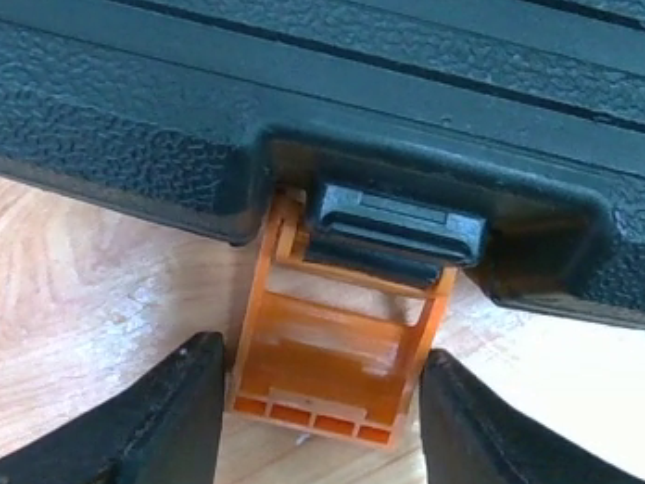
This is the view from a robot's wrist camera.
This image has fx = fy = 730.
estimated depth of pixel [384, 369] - 147mm
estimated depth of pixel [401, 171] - 89mm
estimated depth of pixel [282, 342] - 147mm
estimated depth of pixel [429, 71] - 86mm
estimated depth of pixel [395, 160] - 87mm
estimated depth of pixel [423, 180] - 90mm
